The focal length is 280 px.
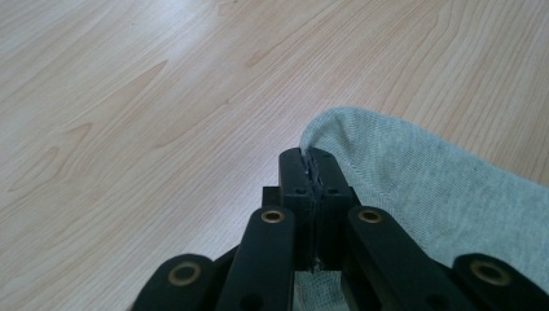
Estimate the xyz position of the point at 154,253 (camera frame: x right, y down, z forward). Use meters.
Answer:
(-0.069, 0.056, 0.160)

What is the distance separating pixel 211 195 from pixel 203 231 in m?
0.02

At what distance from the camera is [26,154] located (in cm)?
18.4

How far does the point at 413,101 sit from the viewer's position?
207 millimetres

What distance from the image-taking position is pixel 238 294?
4.9 centimetres

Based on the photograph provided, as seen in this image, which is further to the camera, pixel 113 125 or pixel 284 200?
pixel 113 125

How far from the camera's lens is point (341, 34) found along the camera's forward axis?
23.3cm

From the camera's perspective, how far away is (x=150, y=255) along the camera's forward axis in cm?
16.0

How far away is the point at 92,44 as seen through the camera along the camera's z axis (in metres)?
0.22

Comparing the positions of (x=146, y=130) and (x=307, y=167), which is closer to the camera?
(x=307, y=167)

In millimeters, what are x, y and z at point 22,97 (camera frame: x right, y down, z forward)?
(-183, -42, 202)

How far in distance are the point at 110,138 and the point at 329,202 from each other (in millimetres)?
171

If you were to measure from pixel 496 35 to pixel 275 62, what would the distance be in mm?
190

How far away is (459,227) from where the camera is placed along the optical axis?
16.8 cm

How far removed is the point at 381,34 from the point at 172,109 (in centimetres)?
17.9

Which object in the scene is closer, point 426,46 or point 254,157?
point 254,157

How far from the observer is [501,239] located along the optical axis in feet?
0.54

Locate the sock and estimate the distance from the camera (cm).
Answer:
(427, 195), 17.1 cm
